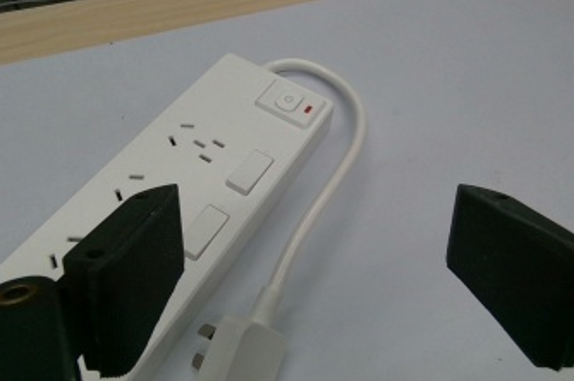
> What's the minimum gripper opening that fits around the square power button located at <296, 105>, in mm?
36 millimetres wide.
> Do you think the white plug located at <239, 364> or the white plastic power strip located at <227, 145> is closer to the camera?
It's the white plug.
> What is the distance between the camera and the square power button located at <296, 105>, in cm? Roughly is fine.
The depth is 23 centimetres.
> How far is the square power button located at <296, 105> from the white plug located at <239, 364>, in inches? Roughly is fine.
Straight line: 6 inches.
